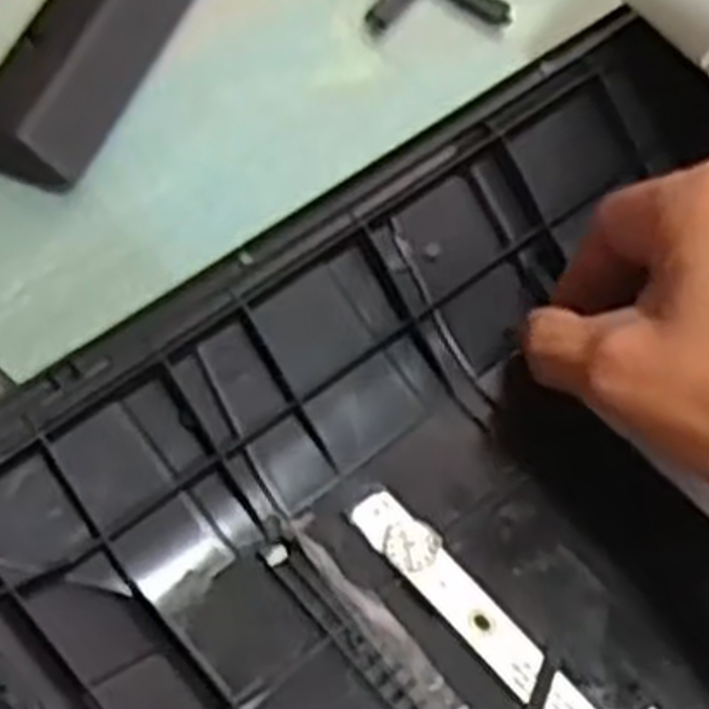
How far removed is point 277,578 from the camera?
1.185ft

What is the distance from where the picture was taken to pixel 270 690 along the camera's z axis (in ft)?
1.14

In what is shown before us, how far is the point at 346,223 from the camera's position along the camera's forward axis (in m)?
0.39

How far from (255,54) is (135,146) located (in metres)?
0.06

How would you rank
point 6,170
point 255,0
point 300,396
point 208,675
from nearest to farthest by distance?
point 208,675 → point 300,396 → point 6,170 → point 255,0

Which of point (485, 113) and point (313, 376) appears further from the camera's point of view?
point (485, 113)

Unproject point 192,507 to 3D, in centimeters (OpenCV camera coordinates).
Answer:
(-4.7, 4.5, 36.1)

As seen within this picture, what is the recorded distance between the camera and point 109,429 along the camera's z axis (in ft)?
1.20

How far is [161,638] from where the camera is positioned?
0.34 meters

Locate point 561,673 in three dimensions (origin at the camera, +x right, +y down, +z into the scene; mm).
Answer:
(58, 90, 356)

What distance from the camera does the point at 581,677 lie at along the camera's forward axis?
35.8 cm

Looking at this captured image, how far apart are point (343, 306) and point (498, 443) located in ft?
0.21

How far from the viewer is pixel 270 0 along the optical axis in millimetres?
470

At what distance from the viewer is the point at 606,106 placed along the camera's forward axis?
44.2 cm

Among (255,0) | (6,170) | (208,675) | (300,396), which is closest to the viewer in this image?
(208,675)

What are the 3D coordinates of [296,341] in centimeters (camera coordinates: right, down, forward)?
(-1.8, -0.4, 38.2)

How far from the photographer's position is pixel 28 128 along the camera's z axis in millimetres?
407

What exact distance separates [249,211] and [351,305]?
61mm

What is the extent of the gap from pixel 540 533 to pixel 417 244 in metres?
0.10

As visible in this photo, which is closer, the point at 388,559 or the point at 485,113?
the point at 388,559

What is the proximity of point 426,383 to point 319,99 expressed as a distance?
121mm

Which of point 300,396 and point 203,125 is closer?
point 300,396
